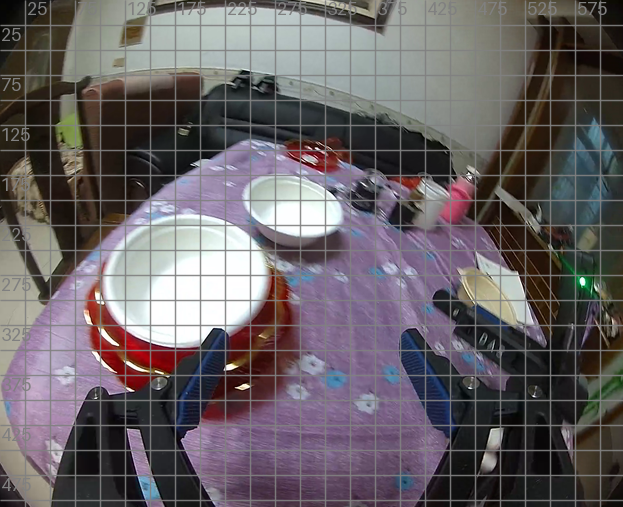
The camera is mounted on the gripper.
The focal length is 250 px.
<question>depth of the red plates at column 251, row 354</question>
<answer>around 159 mm</answer>
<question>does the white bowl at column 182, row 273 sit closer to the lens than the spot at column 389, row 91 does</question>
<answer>yes</answer>
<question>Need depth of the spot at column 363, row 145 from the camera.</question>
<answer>around 1452 mm</answer>
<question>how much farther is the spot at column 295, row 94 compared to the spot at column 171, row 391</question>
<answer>around 1438 mm</answer>
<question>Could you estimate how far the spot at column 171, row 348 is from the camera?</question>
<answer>around 127 mm</answer>
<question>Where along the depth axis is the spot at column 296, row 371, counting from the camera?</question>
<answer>around 227 mm</answer>
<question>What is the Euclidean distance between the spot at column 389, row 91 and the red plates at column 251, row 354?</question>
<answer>around 1852 mm</answer>
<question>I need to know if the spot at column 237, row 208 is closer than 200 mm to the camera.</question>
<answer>no</answer>
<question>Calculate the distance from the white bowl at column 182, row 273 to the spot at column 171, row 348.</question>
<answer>around 100 mm</answer>
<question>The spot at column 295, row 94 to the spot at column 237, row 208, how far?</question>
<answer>around 1520 mm</answer>
